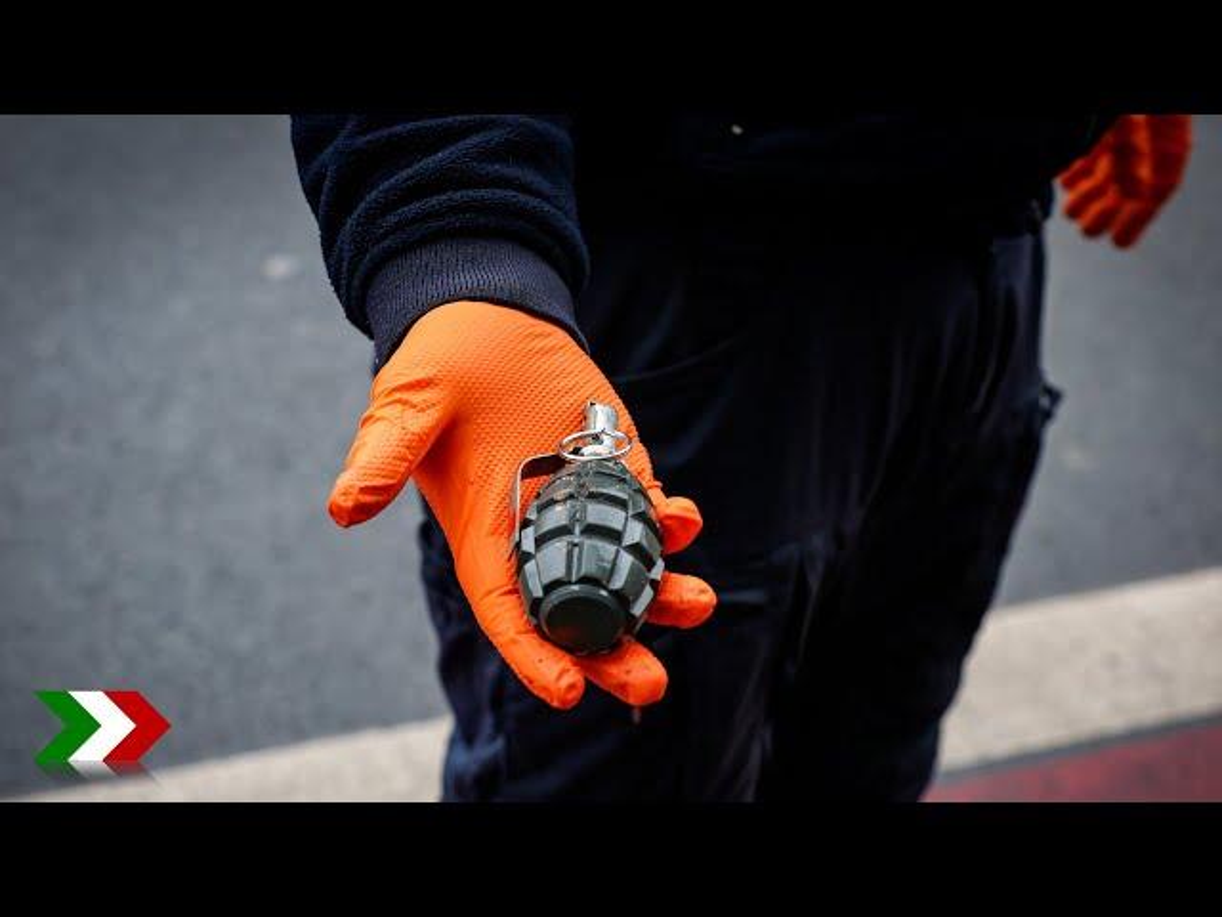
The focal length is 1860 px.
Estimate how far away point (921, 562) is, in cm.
108.3
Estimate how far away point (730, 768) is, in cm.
100.9
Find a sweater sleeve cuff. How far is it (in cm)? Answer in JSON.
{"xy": [463, 283], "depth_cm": 80.6}
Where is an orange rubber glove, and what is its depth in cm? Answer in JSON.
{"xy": [474, 463], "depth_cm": 80.3}
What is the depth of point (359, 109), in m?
0.83
